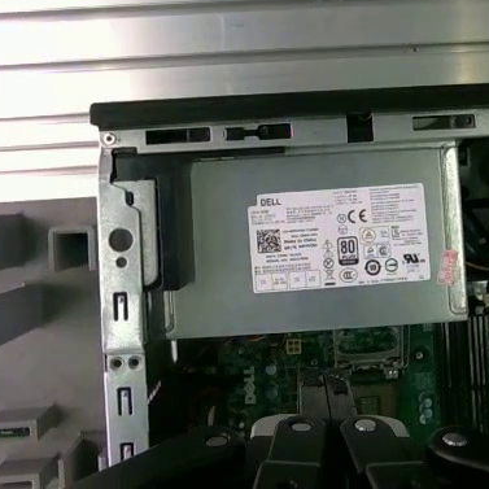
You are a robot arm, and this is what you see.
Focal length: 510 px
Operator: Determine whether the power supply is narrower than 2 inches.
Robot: No.
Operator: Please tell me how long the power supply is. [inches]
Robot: 4.5
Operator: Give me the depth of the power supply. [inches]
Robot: 8.7
